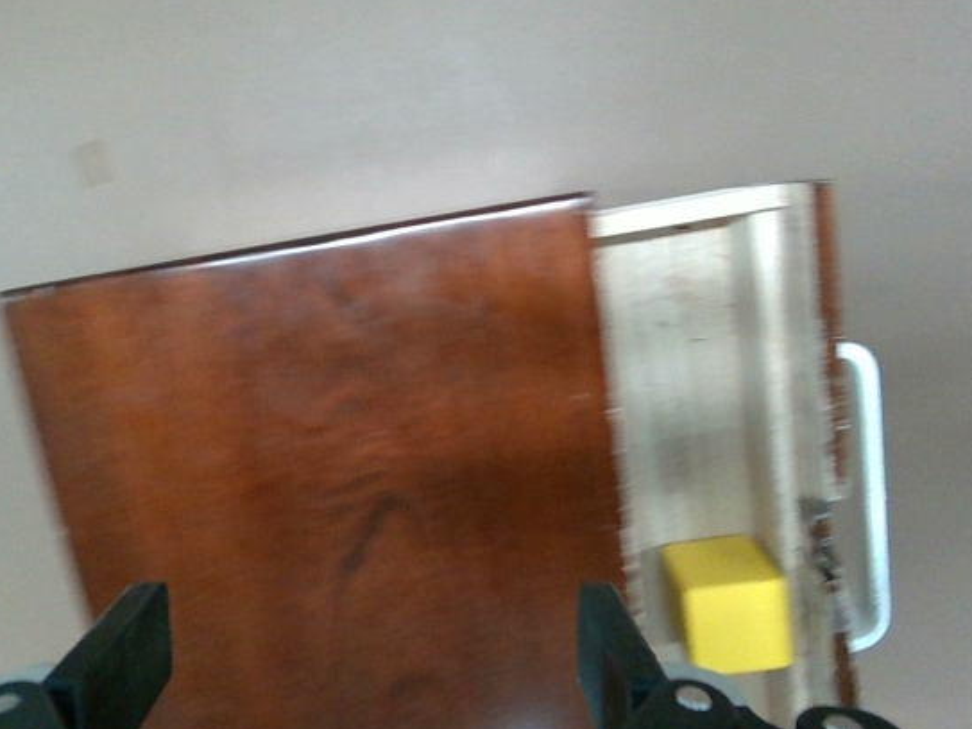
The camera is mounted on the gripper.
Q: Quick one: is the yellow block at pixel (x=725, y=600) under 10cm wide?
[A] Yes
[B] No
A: [A] Yes
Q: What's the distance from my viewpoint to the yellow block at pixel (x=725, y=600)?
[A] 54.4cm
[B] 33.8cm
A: [B] 33.8cm
